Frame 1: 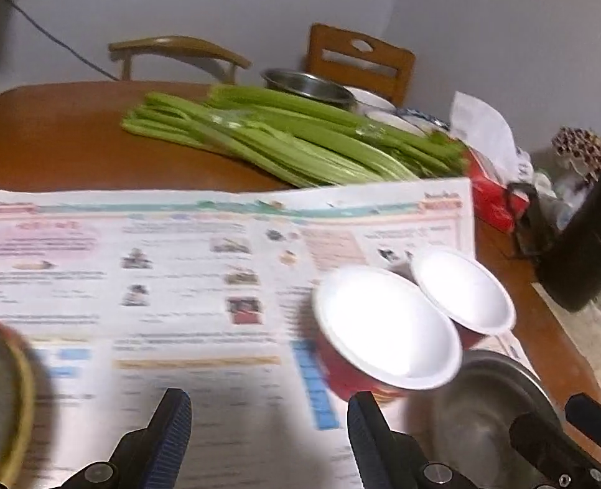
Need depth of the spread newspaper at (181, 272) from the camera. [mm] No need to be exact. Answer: 297 mm.
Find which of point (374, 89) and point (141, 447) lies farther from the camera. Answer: Point (374, 89).
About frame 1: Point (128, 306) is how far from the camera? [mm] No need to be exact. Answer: 257 mm.
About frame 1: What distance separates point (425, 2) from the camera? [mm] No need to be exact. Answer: 1185 mm.
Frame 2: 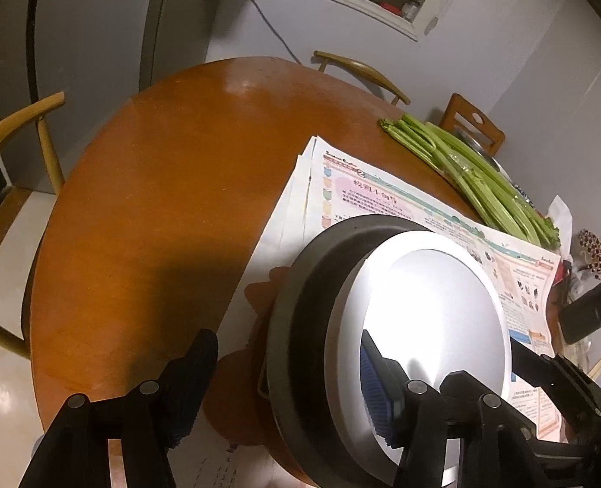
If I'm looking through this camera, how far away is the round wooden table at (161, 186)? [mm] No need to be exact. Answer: 194 mm.
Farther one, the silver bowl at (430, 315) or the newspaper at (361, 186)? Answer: The newspaper.
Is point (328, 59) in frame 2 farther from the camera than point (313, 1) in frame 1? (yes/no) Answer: No.
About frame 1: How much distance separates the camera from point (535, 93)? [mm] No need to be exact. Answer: 875 mm.
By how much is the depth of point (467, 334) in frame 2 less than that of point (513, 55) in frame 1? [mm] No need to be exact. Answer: 795 mm.
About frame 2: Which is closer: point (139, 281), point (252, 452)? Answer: Point (252, 452).
